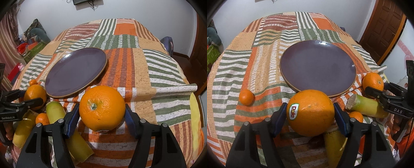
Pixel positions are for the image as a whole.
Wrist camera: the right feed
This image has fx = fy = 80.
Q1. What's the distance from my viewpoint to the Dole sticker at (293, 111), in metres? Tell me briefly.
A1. I'd say 0.085 metres.

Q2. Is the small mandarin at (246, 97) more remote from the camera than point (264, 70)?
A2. No.

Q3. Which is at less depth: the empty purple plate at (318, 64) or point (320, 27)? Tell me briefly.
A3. Pretty sure it's the empty purple plate at (318, 64).

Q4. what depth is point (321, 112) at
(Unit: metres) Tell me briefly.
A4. That's 0.084 metres.

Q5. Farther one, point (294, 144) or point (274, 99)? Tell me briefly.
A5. Farther: point (274, 99)

